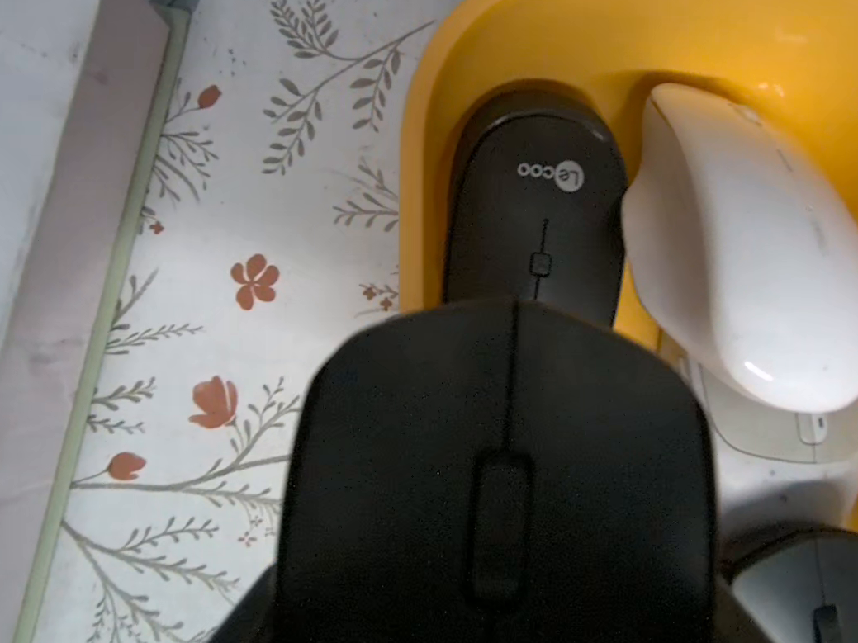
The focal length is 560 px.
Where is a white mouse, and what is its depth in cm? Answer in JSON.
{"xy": [750, 261], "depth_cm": 14.5}
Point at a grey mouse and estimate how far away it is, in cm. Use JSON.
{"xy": [816, 580], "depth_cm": 14.9}
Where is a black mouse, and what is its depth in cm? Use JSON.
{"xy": [540, 172], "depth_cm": 16.8}
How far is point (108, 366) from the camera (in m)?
0.182
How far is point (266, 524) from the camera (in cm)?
18.2
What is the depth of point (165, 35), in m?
0.188
